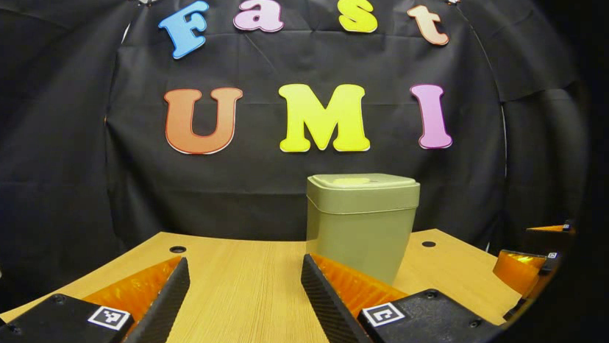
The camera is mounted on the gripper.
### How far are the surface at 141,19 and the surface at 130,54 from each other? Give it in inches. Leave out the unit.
9.2

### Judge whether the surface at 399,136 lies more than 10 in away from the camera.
Yes.

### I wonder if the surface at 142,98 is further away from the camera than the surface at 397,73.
No.

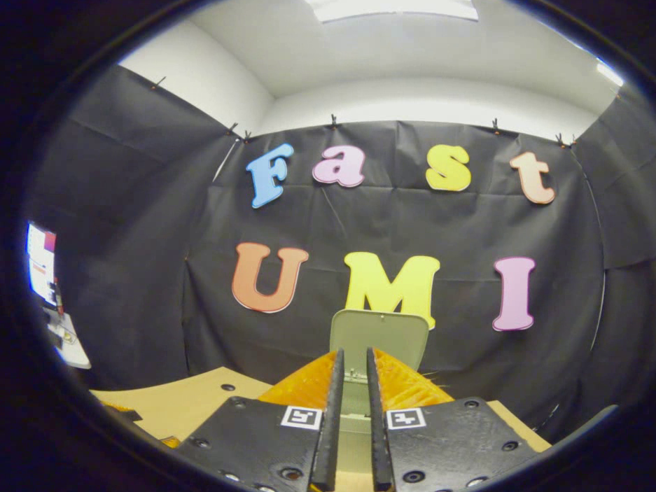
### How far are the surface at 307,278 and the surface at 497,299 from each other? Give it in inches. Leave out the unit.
27.2

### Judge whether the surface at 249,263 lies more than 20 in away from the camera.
Yes.

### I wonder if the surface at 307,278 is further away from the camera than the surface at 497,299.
Yes.

